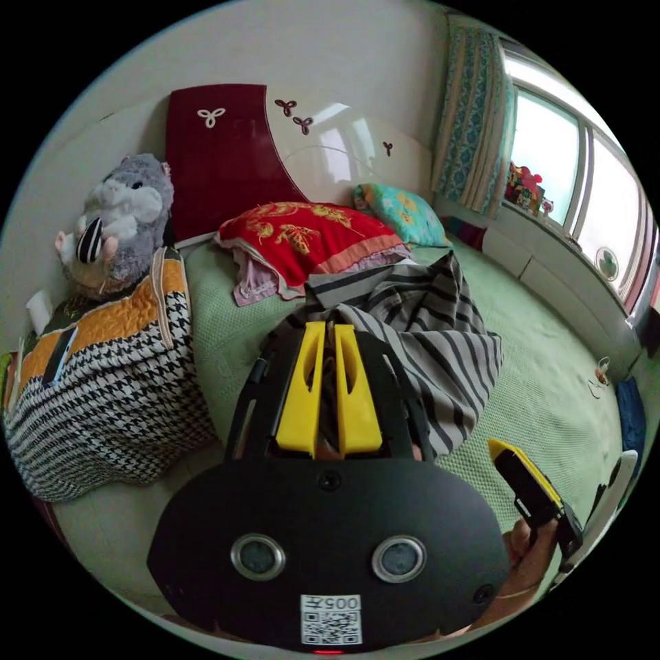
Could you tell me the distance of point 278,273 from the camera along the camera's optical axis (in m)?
0.394

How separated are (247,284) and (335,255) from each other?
23.7cm

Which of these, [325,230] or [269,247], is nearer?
[269,247]

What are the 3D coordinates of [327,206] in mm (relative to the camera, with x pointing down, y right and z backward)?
(-401, -14, -533)

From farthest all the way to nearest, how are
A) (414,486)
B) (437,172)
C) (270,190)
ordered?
(437,172) > (270,190) > (414,486)

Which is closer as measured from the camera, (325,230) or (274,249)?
(274,249)

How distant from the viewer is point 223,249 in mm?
483

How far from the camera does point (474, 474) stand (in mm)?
195

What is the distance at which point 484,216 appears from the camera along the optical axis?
0.958 meters

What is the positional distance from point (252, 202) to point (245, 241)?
10.87 inches

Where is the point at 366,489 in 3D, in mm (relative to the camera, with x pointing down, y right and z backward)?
(44, 10, -44)

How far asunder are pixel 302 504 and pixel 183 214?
0.701m

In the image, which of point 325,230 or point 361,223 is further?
point 361,223

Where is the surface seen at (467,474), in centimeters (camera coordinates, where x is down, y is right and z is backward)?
(20.9, 20.1, -19.6)

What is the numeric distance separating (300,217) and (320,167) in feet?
1.246

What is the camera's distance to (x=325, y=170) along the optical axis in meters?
0.620

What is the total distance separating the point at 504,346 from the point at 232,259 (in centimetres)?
76.5

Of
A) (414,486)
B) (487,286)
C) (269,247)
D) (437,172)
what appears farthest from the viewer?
(437,172)

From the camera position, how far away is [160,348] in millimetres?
289

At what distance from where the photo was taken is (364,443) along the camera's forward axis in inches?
2.41

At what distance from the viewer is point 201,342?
0.305 metres

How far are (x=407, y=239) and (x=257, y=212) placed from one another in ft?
1.782

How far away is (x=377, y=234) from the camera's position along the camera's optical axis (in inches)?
22.31
